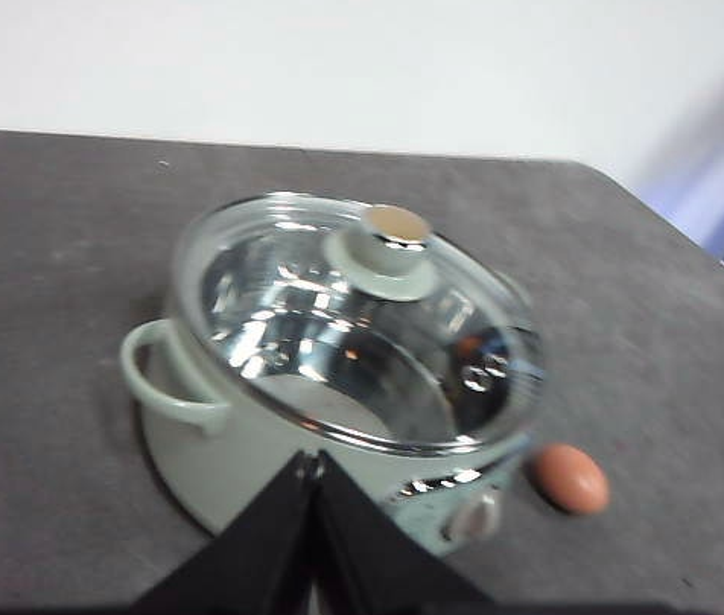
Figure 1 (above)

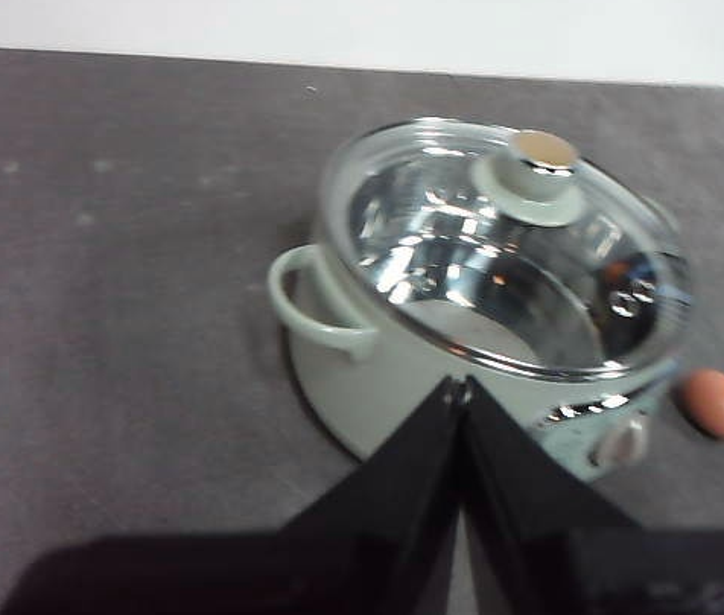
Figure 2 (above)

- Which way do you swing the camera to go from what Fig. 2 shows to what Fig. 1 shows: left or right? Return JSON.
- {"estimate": "right"}
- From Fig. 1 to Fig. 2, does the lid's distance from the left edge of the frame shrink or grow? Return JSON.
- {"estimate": "grow"}
